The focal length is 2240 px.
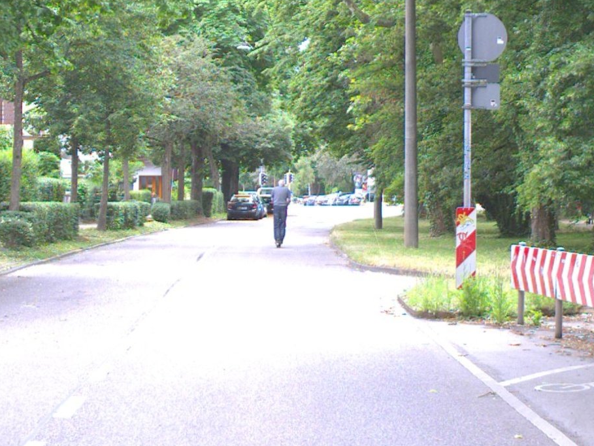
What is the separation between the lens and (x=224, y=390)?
17.2m

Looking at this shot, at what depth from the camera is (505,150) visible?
5524 cm

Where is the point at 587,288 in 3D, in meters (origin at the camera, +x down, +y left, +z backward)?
(0.67, -3.02, -23.32)

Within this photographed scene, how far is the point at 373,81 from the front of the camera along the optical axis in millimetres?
69582

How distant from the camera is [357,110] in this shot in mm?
79465

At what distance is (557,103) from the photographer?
142ft

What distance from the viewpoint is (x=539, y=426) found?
583 inches

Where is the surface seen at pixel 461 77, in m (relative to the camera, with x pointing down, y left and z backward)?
(-3.56, -4.03, -55.09)

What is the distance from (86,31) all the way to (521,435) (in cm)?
3583

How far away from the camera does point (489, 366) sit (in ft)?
64.7

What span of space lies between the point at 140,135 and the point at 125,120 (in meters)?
0.96

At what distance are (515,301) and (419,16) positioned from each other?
103 feet

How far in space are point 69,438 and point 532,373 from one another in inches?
253

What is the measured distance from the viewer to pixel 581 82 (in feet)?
139

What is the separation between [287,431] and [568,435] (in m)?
1.79

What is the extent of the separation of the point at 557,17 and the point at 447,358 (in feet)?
79.6

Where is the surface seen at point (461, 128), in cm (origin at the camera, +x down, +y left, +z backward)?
(-268, -472, -6408)

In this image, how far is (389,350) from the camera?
21.8 metres
